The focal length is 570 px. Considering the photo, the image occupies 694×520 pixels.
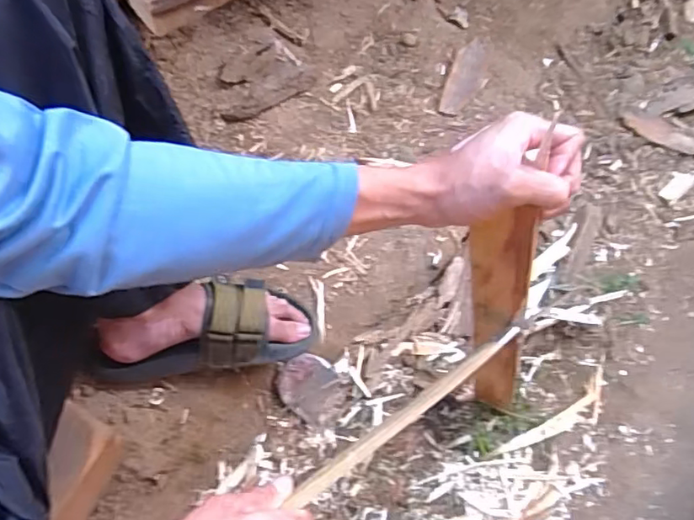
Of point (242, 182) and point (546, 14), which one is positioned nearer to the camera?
point (242, 182)

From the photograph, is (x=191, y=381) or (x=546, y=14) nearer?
(x=191, y=381)

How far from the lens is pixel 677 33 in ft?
3.611

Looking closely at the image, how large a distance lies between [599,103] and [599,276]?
33.7 cm

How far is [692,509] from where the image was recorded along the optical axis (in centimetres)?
65.6

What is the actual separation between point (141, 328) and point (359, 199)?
33.8 centimetres

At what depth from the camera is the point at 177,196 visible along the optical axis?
345 millimetres

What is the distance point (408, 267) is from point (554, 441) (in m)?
0.298

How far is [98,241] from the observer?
0.330m

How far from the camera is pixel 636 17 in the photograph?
1.098m

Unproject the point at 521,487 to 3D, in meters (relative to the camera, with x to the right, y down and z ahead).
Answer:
(0.221, 0.288, 0.715)

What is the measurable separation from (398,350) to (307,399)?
0.460ft

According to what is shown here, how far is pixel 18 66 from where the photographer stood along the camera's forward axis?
0.312m

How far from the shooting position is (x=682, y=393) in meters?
0.749

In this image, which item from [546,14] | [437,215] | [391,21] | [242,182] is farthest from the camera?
[546,14]

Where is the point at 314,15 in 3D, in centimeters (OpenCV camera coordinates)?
(-5.2, -39.3, 90.8)

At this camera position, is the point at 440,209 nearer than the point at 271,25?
Yes

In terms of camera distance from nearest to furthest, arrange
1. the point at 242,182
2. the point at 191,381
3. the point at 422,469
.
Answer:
the point at 242,182 → the point at 191,381 → the point at 422,469

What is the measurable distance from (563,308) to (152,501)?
0.607 m

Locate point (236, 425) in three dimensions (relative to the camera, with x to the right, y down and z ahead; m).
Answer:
(-0.139, 0.207, 0.707)

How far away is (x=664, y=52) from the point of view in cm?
107.9

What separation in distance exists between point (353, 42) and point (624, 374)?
648 millimetres

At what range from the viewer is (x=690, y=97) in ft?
3.392
